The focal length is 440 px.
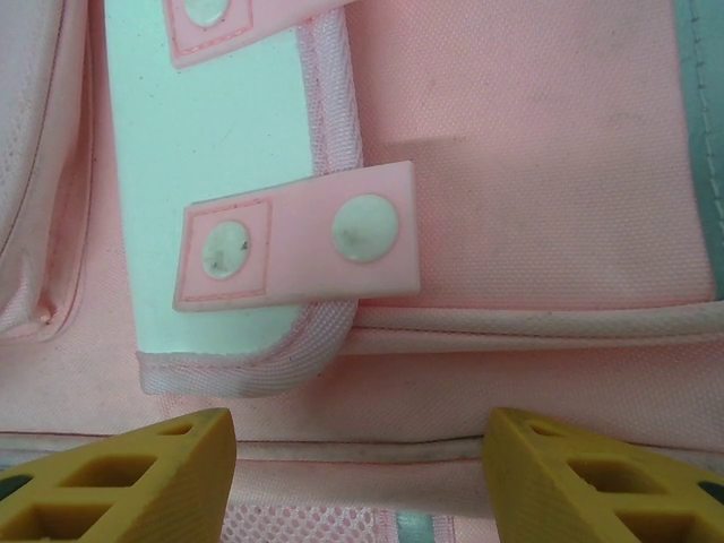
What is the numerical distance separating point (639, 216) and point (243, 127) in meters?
0.08

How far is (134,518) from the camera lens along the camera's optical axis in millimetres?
56

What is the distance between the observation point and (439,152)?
90 millimetres

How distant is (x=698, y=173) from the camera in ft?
0.26

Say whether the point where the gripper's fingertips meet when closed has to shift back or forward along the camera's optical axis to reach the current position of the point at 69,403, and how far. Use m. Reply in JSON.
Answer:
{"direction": "forward", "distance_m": 0.033}

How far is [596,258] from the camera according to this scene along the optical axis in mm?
84

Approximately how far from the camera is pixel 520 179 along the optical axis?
3.51 inches

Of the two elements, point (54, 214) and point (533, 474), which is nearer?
point (533, 474)

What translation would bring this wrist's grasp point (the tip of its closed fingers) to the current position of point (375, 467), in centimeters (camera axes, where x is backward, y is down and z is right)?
(-0.1, 0.7, 0.1)

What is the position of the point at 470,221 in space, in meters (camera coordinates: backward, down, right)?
(-0.090, -0.010, 0.021)

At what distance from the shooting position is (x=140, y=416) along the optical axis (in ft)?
0.40

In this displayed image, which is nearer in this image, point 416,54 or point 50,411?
point 416,54

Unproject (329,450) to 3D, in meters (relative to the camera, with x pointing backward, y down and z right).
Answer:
(-0.098, 0.040, -0.008)

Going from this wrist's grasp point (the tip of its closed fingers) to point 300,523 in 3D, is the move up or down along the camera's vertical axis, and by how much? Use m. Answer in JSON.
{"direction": "down", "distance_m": 0.029}

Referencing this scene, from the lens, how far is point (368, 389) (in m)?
0.10

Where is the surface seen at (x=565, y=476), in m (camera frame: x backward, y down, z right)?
(-0.065, 0.031, 0.030)

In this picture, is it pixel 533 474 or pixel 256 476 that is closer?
pixel 533 474

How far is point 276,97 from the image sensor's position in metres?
0.09

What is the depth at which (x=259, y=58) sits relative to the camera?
0.290 ft

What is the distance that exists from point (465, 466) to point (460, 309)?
0.03 m

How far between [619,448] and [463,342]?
0.03m

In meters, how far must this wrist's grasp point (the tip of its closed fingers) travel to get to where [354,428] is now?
0.005

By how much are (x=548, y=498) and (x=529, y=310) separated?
0.03 m

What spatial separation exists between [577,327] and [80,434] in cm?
13.8

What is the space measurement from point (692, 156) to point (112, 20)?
0.419 ft
